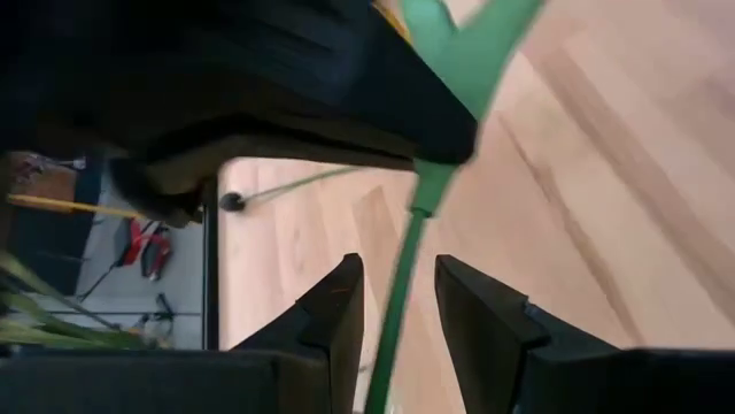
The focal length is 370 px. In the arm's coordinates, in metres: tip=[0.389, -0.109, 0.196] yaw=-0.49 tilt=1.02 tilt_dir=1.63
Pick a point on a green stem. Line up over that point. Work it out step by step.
Green stem: at (416, 219)
Going straight down, the gripper lands at: (581, 341)
Error right in the image ≈ 0.019 m (measured in the arm's xy plane; from this camera angle, the point appears left of the landing spot)
Error up in the image ≈ 0.005 m
Image right, in the arm's axes = (cos(yaw), sin(yaw)) = (cos(-0.49), sin(-0.49)) = (0.882, -0.471)
Image up, in the arm's axes = (-sin(yaw), cos(yaw)) = (0.471, 0.882)
Move = error right · image right + error up · image up = 0.019 · (0.882, -0.471) + 0.005 · (0.471, 0.882) = (0.019, -0.005) m
New position = tip + move = (0.389, -0.109) + (0.019, -0.005) = (0.408, -0.114) m
Length of the move = √(0.019² + (-0.005)²) = 0.01965 m
Lined up before moving (within 0.02 m)? 0.01965 < 0.02, so yes
